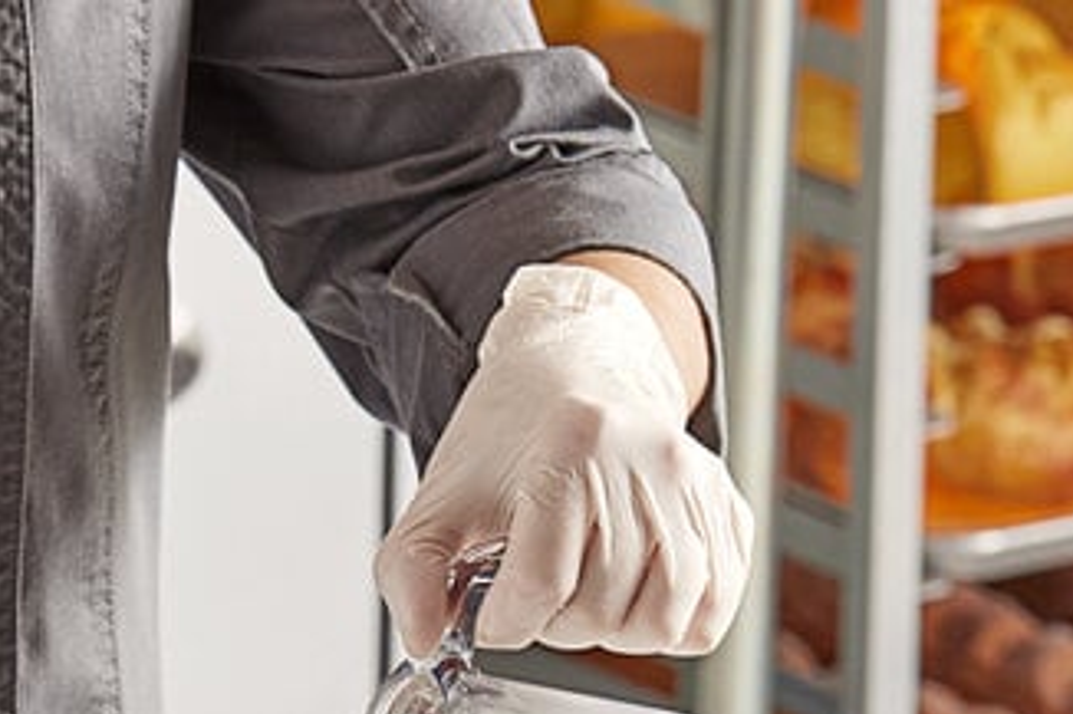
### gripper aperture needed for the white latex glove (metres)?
about 0.10 m

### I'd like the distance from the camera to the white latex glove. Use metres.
about 1.62 m

